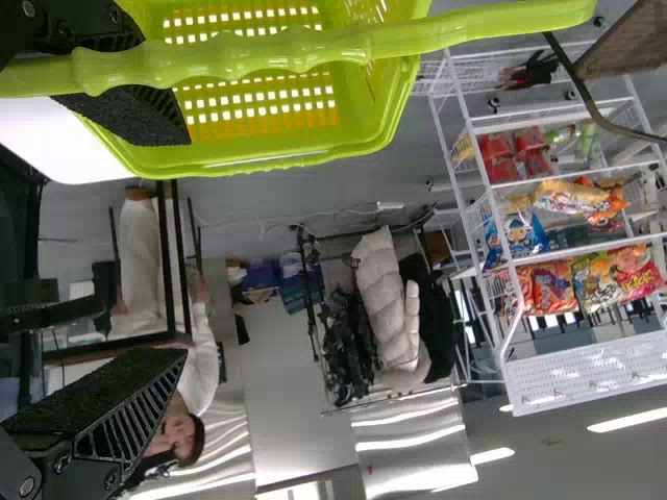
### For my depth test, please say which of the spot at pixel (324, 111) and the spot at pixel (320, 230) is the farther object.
spot at pixel (320, 230)

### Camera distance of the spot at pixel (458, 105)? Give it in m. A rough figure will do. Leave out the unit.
2.1

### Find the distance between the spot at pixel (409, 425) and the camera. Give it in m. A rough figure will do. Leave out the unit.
3.6

